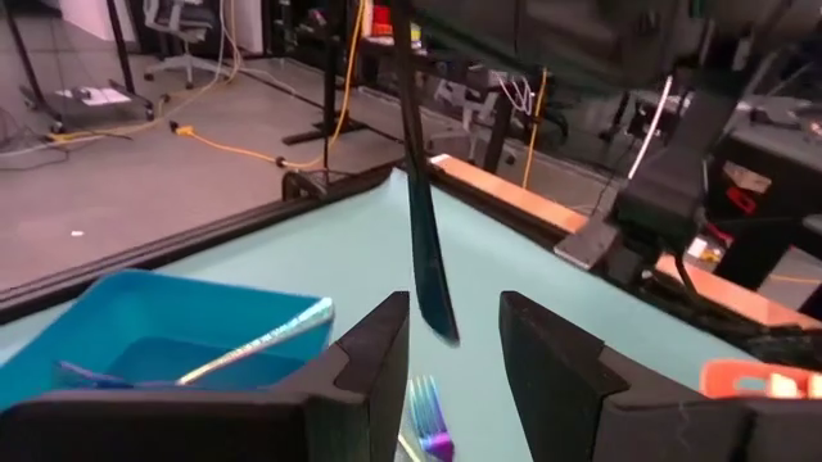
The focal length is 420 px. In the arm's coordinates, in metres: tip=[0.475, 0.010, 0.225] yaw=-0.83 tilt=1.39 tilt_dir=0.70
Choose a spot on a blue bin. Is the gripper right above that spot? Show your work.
Blue bin: pixel (141, 336)
Where the gripper would land: below the image
Error right in the image ≈ -0.210 m
Error up in the image ≈ 0.180 m
Image right, in the arm's axes = (cos(yaw), sin(yaw)) = (cos(-0.83), sin(-0.83)) = (0.675, -0.738)
Image up, in the arm's axes = (-sin(yaw), cos(yaw)) = (0.738, 0.675)
Move = error right × image right + error up × image up = -0.210 × (0.675, -0.738) + 0.180 × (0.738, 0.675) = (-0.009, 0.276) m
Goal = tip + move = (0.475, 0.010) + (-0.009, 0.276) = (0.466, 0.286) m
Distance to move = √((-0.009)² + 0.276²) = 0.276 m
Lined up (within 0.02 m)? 0.276 ≥ 0.02, so no
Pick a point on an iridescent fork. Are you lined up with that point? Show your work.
Iridescent fork: pixel (257, 347)
Where the gripper would land: below the image
Error right in the image ≈ -0.098 m
Error up in the image ≈ 0.143 m
Image right, in the arm's axes = (cos(yaw), sin(yaw)) = (cos(-0.83), sin(-0.83)) = (0.675, -0.738)
Image up, in the arm's axes = (-sin(yaw), cos(yaw)) = (0.738, 0.675)
Move = error right × image right + error up × image up = -0.098 × (0.675, -0.738) + 0.143 × (0.738, 0.675) = (0.039, 0.169) m
Goal = tip + move = (0.475, 0.010) + (0.039, 0.169) = (0.514, 0.179) m
Distance to move = √(0.039² + 0.169²) = 0.173 m
Lined up (within 0.02 m)? 0.173 ≥ 0.02, so no
